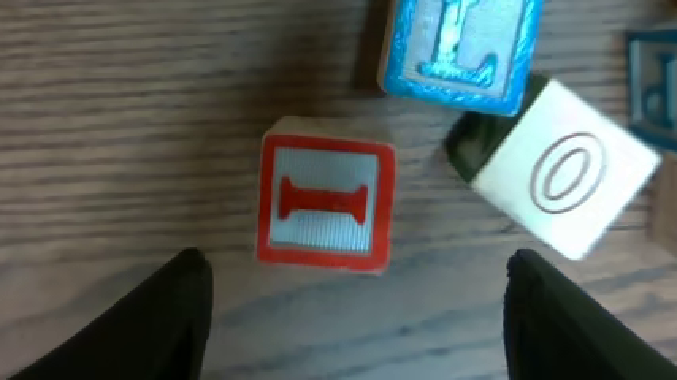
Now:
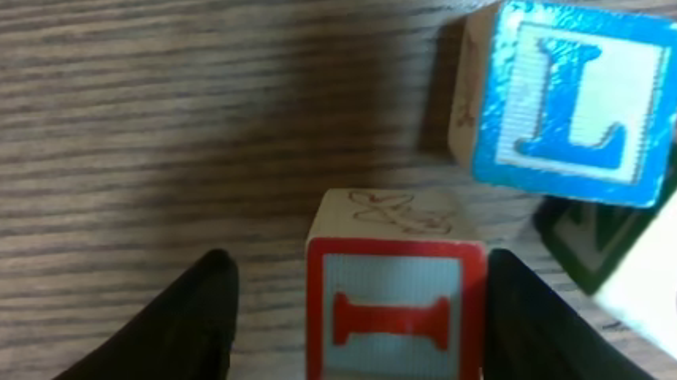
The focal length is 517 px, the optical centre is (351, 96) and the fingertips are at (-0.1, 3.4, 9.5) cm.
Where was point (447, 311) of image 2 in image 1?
[366, 194]
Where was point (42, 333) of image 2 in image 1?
[36, 233]
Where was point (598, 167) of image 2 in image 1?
[477, 85]
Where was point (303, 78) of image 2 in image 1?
[263, 25]
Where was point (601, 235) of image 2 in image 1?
[485, 143]
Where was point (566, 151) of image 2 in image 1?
[454, 72]
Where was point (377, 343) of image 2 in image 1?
[311, 218]
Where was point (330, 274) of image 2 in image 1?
[279, 163]
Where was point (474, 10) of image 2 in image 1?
out of view
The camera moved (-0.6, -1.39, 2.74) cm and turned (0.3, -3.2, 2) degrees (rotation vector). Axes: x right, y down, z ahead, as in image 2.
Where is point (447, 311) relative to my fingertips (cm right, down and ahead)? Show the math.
Match in image 1: (366, 194)
Lens distortion: small
With the camera's turn undone = (366, 194) rotated by (-0.3, 3.2, -2) degrees = (398, 196)
Disparity in y = 196 - 311 = -115 px
Pixels from centre = 196 - 96 = 100 px
Depth = (focal length * move down - pixels from centre * move ahead) / disparity = (517 * (-1.39) - 100 * 2.74) / (-115) = (-718.63 - 274) / (-115) = -992.63 / (-115) = 8.6 cm
Right of the camera = (x - centre x) * depth / focal length = (447 - 351) * 8.6 / 517 = 1.6 cm
Down from the camera = (y - centre y) * depth / focal length = (311 - 96) * 8.6 / 517 = 3.6 cm
From the fingertips = (right, down, depth) - fingertips = (1.6, 3.6, 8.6) - (-0.1, 3.4, 9.5) = (1.7, 0.2, -0.9) cm
Between the fingers? yes
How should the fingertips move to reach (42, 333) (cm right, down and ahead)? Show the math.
Match in image 1: (36, 233)
Lens distortion: small
With the camera's turn undone = (36, 233) rotated by (-0.3, 3.2, -2) degrees = (79, 242)
Disparity in y = 242 - 333 = -91 px
Pixels from centre = 242 - 96 = 146 px
Depth = (focal length * move down - pixels from centre * move ahead) / disparity = (517 * (-1.39) - 146 * 2.74) / (-91) = (-718.63 - 400.04) / (-91) = -1118.67 / (-91) = 12.3 cm
Right of the camera: about -7.5 cm
Down from the camera: about 5.7 cm
From the fingertips = (right, down, depth) - fingertips = (-7.5, 5.7, 12.3) - (-0.1, 3.4, 9.5) = (-7.4, 2.3, 2.8) cm
Between the fingers? no
